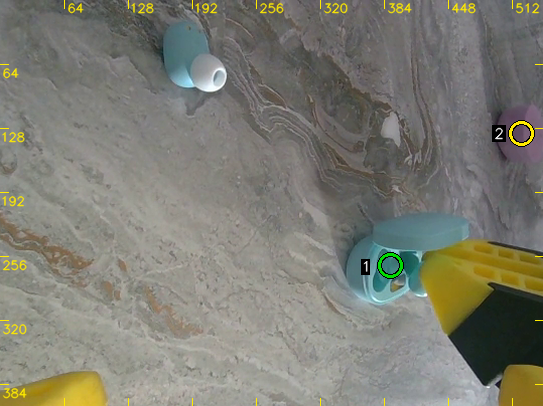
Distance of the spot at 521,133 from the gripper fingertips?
My estimate: 32.4 cm.
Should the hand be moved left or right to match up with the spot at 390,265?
My answer: right.
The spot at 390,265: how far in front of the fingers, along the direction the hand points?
Looks like 12.7 cm.
